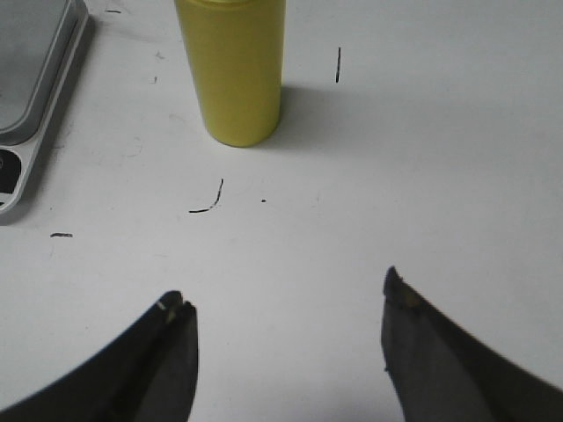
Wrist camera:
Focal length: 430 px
**Question:** how far ahead of the gripper tips is the bottle along its axis
(in inches)
**Answer:** 6.8in

**Question:** Tell me the horizontal and vertical moves to align the end effector with the bottle. (in inches)
**Answer:** 1.3in left and 2.2in up

